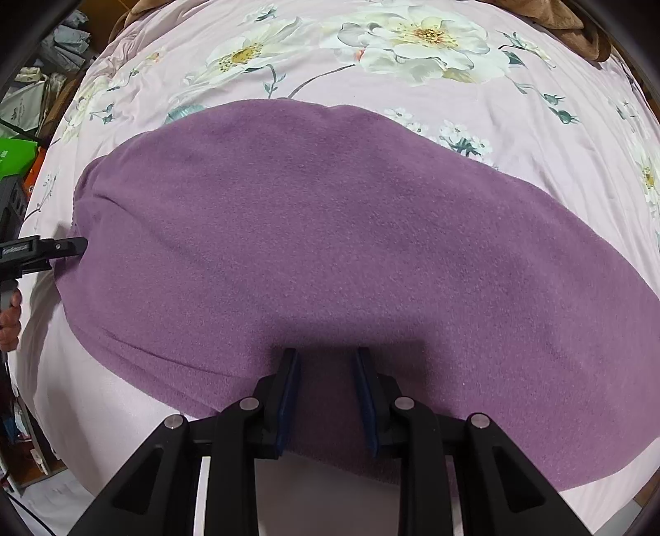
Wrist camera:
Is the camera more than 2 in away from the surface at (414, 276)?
Yep.
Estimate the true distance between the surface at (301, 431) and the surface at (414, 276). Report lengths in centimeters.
Approximately 9.3 cm.
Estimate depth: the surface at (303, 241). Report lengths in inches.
5.0 in from the camera.
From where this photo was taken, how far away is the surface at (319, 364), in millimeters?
Roughly 115 mm from the viewpoint.
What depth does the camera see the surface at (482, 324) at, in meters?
Estimated at 0.114 m.
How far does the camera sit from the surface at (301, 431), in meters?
About 0.106 m.
